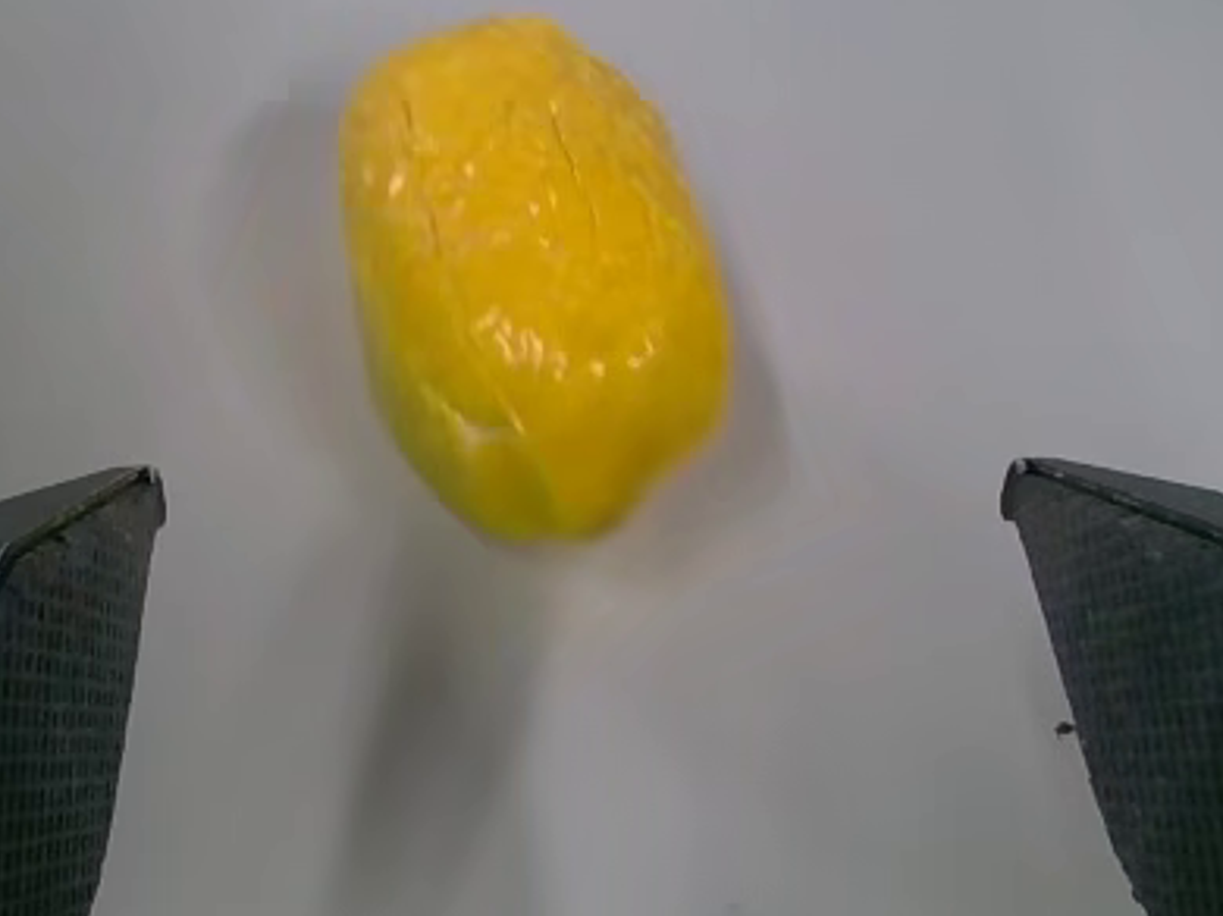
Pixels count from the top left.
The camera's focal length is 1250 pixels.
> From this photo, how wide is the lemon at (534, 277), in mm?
Roughly 45 millimeters.
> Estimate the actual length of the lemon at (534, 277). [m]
Roughly 0.070 meters.
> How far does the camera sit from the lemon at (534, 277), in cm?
Roughly 14.5 centimeters.
